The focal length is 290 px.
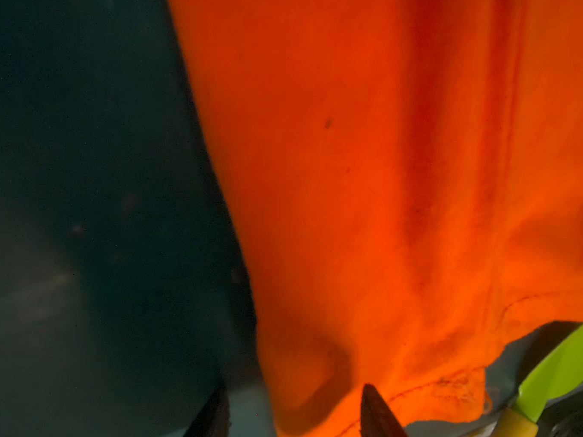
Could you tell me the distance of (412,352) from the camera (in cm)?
10.6

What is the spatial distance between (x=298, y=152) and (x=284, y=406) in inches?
2.98

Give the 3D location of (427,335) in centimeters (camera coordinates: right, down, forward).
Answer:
(5.0, 4.0, 10.5)

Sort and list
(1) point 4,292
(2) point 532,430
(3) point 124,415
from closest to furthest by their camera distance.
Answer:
(1) point 4,292 < (3) point 124,415 < (2) point 532,430

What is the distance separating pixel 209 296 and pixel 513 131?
9.2cm

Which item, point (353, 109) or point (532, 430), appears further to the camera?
point (532, 430)

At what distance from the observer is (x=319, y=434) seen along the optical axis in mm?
99

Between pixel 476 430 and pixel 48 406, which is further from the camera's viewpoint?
pixel 476 430

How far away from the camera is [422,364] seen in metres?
0.109

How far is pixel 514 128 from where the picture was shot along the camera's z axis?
76mm

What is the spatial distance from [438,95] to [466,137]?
0.013 metres

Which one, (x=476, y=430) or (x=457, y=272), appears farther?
(x=476, y=430)

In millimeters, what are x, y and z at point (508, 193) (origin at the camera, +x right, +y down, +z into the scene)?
(66, -7, 86)

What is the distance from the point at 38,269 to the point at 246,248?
44 mm

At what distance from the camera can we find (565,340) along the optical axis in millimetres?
161

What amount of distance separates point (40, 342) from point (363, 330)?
0.087 meters

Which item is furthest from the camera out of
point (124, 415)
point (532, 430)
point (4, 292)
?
point (532, 430)

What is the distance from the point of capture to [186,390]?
0.091 m

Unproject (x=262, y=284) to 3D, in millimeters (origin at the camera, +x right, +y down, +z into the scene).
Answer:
(-8, 17, 78)

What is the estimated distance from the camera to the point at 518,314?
0.410ft

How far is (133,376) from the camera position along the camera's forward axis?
0.270ft

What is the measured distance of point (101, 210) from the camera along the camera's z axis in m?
0.062

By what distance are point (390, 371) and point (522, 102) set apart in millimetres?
89
